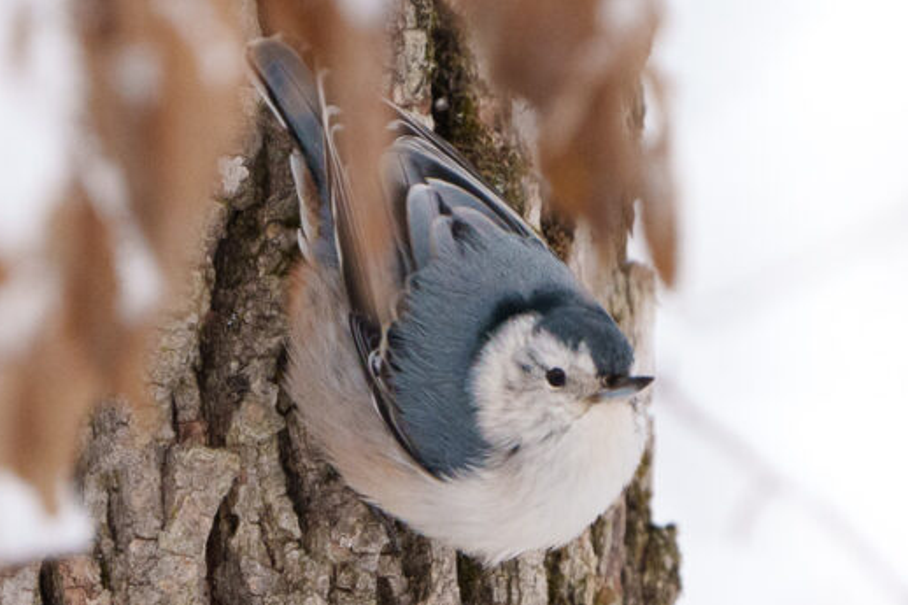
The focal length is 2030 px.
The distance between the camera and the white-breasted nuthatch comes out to 436 mm.
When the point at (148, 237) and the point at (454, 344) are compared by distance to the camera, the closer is the point at (148, 237).
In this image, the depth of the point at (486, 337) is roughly 438 mm.
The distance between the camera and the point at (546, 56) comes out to 289 mm.
